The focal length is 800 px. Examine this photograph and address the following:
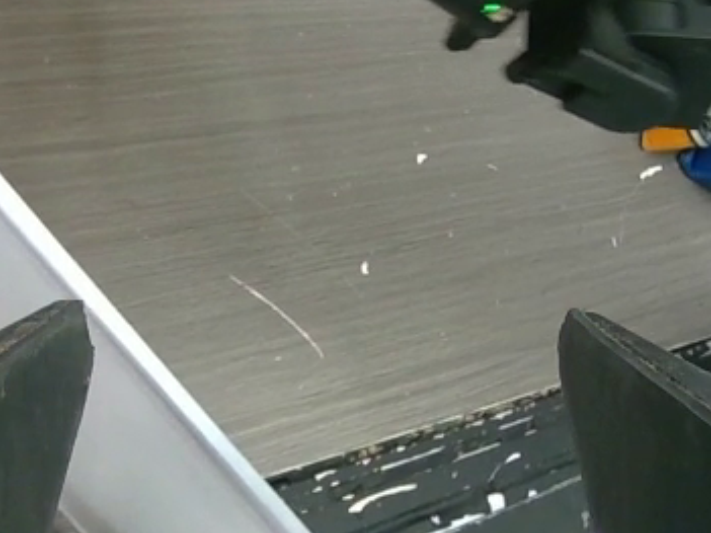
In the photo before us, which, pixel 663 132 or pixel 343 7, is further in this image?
pixel 663 132

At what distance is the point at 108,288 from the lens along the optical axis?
47.8cm

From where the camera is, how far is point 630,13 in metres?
0.28

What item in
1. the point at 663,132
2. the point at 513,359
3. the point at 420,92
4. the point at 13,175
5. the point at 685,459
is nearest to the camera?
the point at 685,459

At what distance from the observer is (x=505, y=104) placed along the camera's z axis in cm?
66.2

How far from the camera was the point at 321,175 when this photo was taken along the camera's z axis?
0.57 meters

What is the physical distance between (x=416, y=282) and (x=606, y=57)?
309 millimetres

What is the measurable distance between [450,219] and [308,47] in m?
0.17

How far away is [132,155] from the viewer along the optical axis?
1.672 ft

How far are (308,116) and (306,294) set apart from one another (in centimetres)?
13.5

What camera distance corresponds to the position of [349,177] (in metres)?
0.57

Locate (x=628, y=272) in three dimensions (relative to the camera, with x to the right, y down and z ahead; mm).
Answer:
(225, 4, 660)

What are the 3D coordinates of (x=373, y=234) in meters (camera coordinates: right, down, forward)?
(0.013, -0.024, 0.569)

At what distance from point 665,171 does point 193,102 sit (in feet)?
1.41

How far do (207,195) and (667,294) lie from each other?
1.295 feet

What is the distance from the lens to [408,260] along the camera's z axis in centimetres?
57.4

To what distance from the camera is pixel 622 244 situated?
66.8 cm

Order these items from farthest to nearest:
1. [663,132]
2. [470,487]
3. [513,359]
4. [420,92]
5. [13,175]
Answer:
[663,132]
[420,92]
[513,359]
[470,487]
[13,175]

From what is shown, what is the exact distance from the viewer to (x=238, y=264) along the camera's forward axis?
518 millimetres

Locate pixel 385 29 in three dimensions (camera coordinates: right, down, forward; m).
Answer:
(0.024, -0.191, 0.633)

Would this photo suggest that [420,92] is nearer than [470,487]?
No

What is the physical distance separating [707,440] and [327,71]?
0.53m

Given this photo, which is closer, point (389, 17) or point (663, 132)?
point (389, 17)
